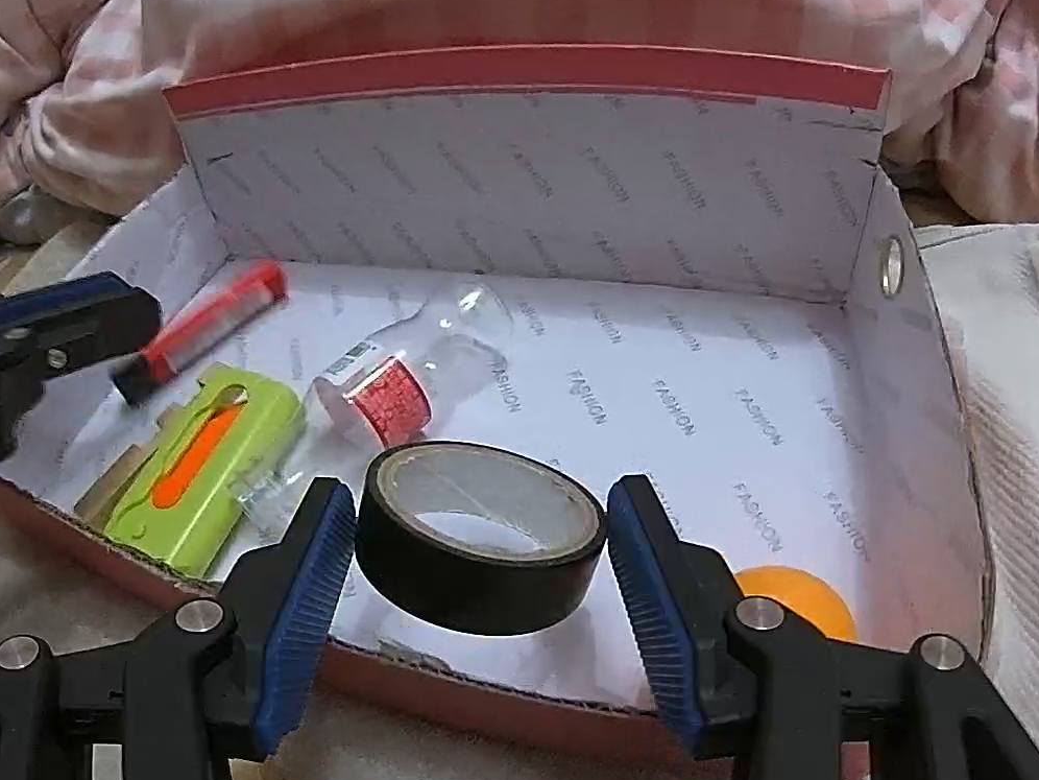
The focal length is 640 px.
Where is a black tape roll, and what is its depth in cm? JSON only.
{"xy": [537, 518], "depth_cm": 11.8}
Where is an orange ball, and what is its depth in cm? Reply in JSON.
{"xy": [804, 593], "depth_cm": 10.4}
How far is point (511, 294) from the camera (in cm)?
24.2
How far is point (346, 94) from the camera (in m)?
0.218
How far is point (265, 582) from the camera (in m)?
0.084
